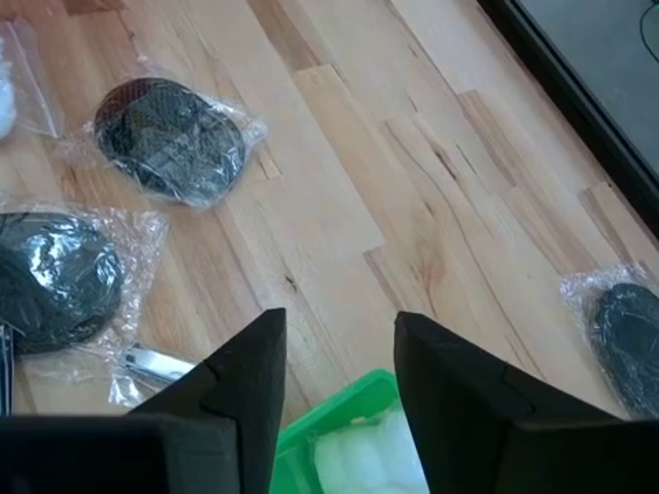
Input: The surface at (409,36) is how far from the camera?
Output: 389 millimeters, roughly.
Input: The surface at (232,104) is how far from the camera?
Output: 305 millimeters, roughly.
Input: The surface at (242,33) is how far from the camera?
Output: 334 millimeters, roughly.
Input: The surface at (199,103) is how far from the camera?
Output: 293 millimeters, roughly.
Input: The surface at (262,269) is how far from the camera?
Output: 266 millimeters, roughly.
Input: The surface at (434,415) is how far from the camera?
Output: 83 millimeters, roughly.
